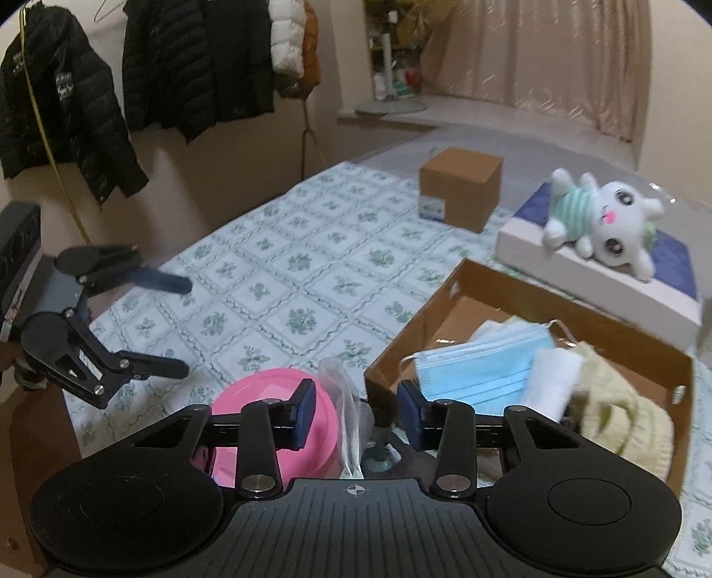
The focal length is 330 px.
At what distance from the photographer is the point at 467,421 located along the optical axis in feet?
0.265

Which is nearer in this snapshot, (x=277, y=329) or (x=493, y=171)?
(x=277, y=329)

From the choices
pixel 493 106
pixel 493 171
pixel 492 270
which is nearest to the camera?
pixel 492 270

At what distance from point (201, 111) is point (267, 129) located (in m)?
0.619

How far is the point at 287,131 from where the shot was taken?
4.754 feet

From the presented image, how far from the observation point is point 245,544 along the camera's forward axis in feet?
0.132

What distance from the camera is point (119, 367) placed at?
17.4 centimetres

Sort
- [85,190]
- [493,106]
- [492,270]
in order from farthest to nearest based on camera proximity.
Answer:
[493,106] > [85,190] > [492,270]

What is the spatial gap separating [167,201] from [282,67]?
0.759m

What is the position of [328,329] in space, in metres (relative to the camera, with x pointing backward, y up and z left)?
(-0.421, -0.028, 0.033)

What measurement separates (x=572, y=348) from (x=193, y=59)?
3.651ft

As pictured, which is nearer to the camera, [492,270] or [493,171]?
[492,270]

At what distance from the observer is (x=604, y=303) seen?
0.375 metres

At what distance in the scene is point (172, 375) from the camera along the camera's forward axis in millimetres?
204

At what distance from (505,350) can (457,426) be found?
0.281 m

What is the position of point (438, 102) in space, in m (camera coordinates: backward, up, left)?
(-1.621, 1.189, -0.486)

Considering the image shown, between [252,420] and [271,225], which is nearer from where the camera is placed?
[252,420]

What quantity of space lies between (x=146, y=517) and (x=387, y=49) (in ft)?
5.969

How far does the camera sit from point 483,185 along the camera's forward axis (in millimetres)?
489

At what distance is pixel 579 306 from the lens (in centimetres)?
31.9

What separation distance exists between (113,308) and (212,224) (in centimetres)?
104.7

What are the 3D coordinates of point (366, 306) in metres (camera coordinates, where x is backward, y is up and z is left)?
(-0.444, 0.001, -0.015)

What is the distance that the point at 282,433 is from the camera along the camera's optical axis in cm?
9.2
